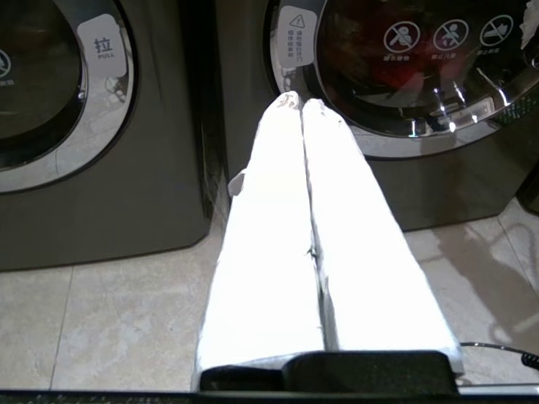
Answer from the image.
Q1. Does the label have a width larger than 0.039 m?
A1. yes

Q2. Does the label have to move left or right to be centred horizontally in the picture?
A2. right

